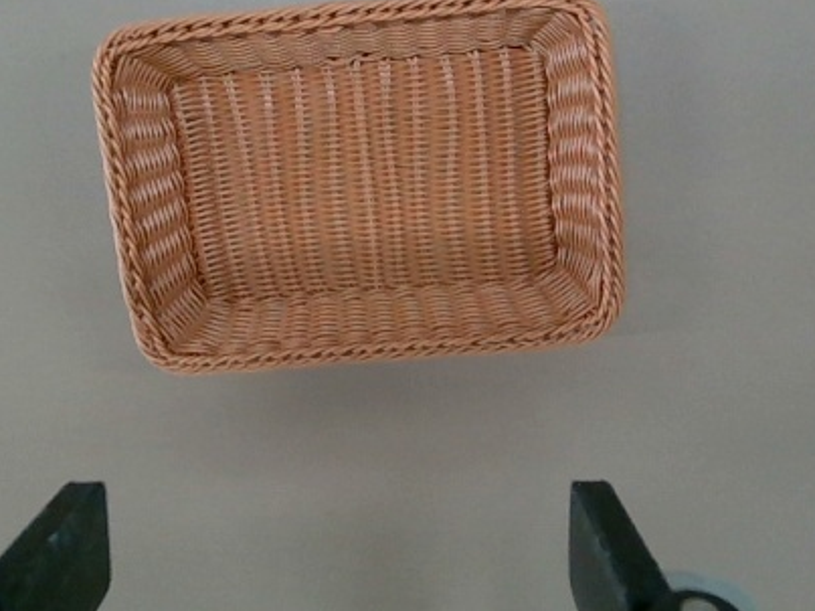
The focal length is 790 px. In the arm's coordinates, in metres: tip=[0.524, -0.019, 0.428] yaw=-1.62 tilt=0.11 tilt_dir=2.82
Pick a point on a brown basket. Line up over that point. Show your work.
Brown basket: at (346, 179)
Going straight down, the gripper lands at: (393, 175)
Offset right in the image ≈ -0.035 m
Offset up in the image ≈ -0.002 m
Image right, in the arm's axes = (cos(yaw), sin(yaw)) = (cos(-1.62), sin(-1.62)) = (-0.049, -0.999)
Image up, in the arm's axes = (-sin(yaw), cos(yaw)) = (0.999, -0.049)
Move = offset right * image right + offset up * image up = -0.035 * (-0.049, -0.999) + (-0.002) * (0.999, -0.049) = (0.000, 0.035) m
New position = tip + move = (0.524, -0.019) + (0.000, 0.035) = (0.524, 0.016) m
Distance to move = sqrt(0.000^2 + 0.035^2) = 0.035 m
Lined up before the move (within 0.02 m)? 0.035 >= 0.02, so no
